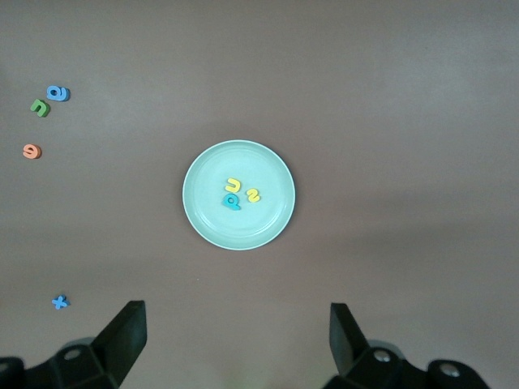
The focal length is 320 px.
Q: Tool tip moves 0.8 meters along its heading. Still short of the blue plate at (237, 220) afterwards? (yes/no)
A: No
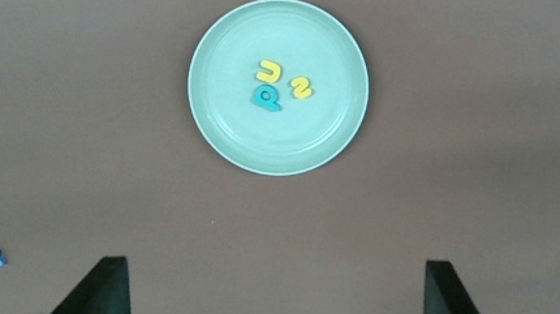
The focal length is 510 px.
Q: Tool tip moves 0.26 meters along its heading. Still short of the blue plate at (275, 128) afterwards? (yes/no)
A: Yes
